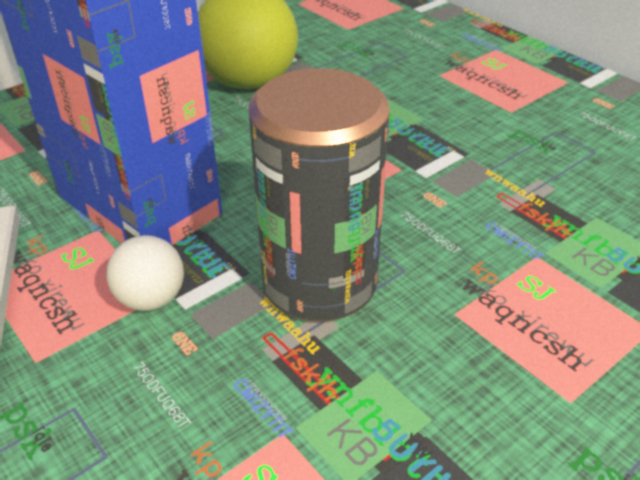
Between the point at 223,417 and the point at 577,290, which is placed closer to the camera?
the point at 223,417

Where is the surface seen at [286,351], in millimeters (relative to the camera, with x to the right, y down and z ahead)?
(-18, 59, 372)

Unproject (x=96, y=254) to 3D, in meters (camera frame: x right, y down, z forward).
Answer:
(-0.136, 0.009, 0.429)

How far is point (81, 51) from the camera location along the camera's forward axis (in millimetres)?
344

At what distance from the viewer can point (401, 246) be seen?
1.421 feet

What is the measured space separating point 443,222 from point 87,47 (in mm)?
235

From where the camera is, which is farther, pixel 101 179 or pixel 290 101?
pixel 101 179

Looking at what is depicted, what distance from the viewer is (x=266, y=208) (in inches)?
13.61

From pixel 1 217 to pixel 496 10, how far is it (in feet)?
1.898

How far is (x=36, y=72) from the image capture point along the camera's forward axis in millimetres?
394

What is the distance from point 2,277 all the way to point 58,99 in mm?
105

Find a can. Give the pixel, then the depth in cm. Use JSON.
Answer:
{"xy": [319, 190], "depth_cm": 32.3}

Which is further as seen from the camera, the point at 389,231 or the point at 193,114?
the point at 389,231

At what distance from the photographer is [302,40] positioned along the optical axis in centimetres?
64.4

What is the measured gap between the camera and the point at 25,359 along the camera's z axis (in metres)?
0.368

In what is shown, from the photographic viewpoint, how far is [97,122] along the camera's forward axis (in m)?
0.372

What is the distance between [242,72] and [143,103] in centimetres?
18.4

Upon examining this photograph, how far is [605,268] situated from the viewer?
16.45 inches
